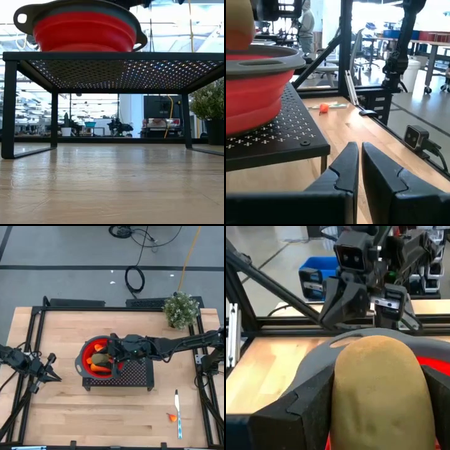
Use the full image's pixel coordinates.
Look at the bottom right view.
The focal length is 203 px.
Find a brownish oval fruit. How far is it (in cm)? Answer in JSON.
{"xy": [379, 389], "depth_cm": 8.4}
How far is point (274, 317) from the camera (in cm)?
59.3
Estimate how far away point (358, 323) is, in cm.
54.4
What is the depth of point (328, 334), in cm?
53.3
